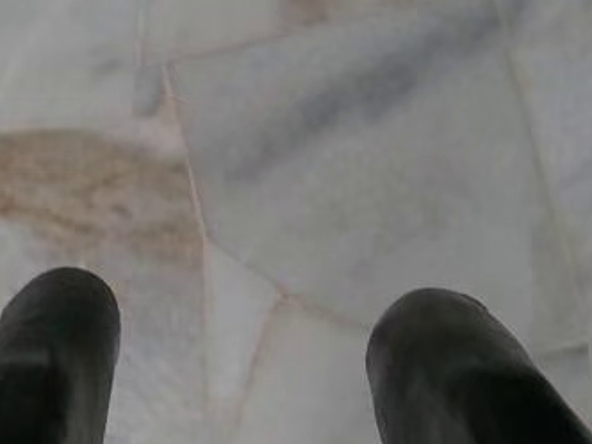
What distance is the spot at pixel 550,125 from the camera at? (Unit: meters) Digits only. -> 0.712
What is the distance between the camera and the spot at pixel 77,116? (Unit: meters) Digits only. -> 0.652
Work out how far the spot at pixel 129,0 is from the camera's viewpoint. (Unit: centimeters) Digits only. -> 67.8
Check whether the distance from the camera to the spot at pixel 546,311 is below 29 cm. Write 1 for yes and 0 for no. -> 0
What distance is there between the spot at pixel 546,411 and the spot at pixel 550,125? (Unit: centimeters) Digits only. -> 68.0
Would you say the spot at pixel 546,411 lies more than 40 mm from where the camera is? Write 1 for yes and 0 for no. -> 1
